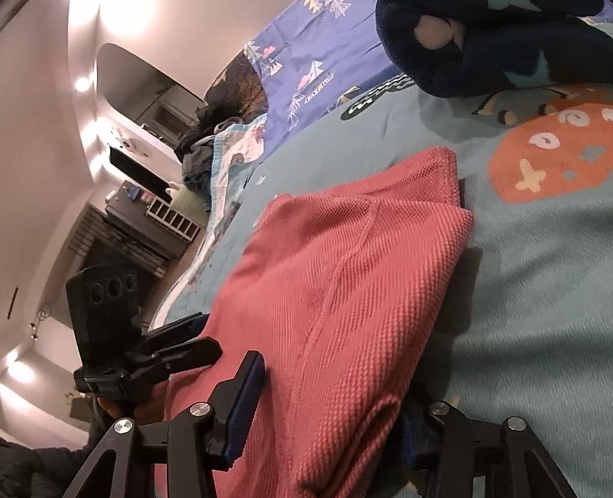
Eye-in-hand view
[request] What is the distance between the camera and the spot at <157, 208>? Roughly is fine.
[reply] 391 cm
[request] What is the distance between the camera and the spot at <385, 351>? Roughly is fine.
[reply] 7 cm
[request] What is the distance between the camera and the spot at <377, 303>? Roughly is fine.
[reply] 9 cm
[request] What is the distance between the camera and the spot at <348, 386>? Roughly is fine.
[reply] 7 cm
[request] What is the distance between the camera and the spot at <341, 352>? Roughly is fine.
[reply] 8 cm
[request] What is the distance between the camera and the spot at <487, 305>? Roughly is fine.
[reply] 8 cm
